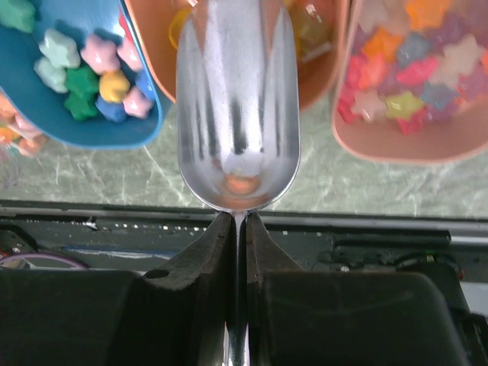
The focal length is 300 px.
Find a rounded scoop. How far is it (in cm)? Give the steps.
Position in the image: (238, 89)
Endpoints: (176, 107), (297, 103)
Apparent span = sqrt((297 - 176)**2 + (107 - 103)**2) = 121 px
Real span ~ 4.9 cm
Depth = focal length * real span / apparent span = 300 * 4.9 / 121 = 12.1 cm
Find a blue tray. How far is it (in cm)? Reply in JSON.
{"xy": [81, 18], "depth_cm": 18.3}
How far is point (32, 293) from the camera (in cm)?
3.2
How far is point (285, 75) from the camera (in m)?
0.118
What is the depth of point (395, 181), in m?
0.263
